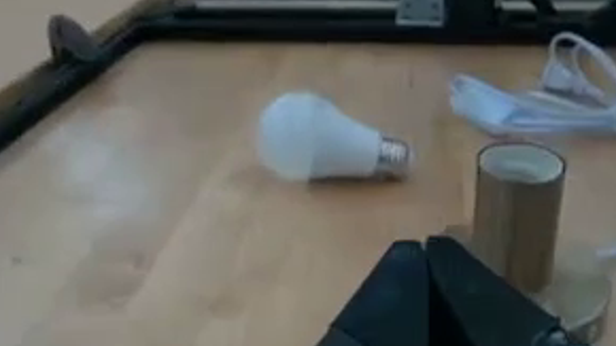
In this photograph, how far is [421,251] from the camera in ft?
0.329

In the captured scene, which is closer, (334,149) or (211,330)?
(211,330)

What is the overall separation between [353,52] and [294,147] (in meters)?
0.274

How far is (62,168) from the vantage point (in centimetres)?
49.4

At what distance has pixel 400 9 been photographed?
74.8 centimetres

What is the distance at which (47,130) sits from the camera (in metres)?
0.551

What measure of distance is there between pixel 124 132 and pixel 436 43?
1.114 ft

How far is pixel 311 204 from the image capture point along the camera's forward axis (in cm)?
43.4

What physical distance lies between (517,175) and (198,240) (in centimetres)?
18.9

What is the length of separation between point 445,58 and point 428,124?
0.520ft

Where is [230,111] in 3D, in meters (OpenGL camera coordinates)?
(-0.062, 0.051, -0.573)

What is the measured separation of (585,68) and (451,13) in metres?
0.150

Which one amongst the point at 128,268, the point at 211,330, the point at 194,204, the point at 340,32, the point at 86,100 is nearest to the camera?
the point at 211,330

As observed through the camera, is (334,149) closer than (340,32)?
Yes

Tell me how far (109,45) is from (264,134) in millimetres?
306

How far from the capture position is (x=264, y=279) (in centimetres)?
36.8

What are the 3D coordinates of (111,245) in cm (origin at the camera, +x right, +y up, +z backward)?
(-11.1, -4.1, -40.5)

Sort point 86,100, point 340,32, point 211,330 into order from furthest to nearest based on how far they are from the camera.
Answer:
point 340,32 → point 86,100 → point 211,330

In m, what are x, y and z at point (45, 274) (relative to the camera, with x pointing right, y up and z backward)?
(-0.139, -0.054, -0.380)

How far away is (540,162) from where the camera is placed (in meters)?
0.308

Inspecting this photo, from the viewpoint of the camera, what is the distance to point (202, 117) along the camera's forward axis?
0.561 m

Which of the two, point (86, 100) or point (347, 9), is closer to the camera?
point (86, 100)

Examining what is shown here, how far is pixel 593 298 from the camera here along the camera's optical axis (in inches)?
13.04
